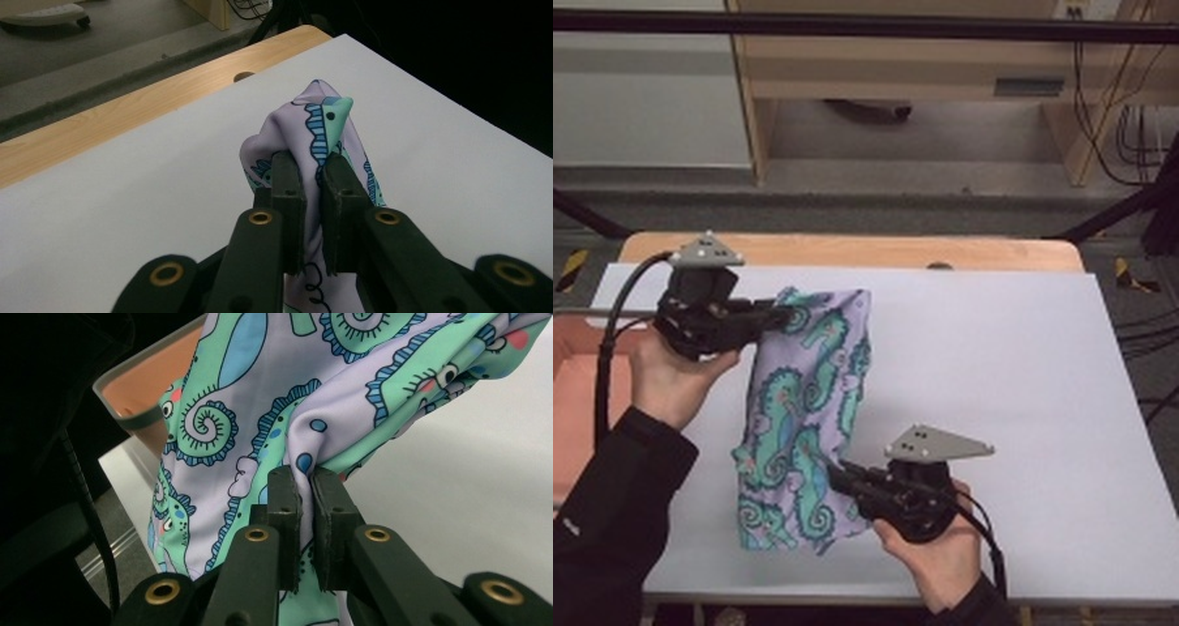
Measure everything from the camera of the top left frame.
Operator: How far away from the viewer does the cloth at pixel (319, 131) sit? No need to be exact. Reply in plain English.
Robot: I'd say 11 centimetres.
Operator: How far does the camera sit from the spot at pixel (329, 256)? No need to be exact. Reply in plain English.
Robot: The depth is 8 centimetres.
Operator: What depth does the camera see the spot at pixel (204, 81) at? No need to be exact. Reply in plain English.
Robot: About 49 centimetres from the camera.
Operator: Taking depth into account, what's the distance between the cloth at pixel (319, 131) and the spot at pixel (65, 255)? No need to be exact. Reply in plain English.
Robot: The distance is about 31 centimetres.
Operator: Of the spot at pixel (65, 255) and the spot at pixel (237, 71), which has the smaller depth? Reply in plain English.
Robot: Going with the spot at pixel (65, 255).
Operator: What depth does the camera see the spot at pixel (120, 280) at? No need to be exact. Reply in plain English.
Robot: I'd say 27 centimetres.
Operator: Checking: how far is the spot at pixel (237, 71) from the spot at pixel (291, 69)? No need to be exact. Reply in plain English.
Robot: Estimated: 10 centimetres.
